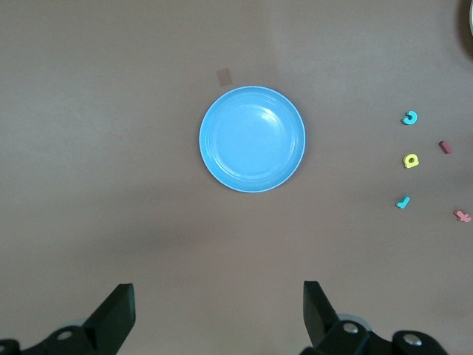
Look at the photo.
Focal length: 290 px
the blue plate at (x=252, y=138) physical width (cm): 19.6
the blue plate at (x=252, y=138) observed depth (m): 0.550
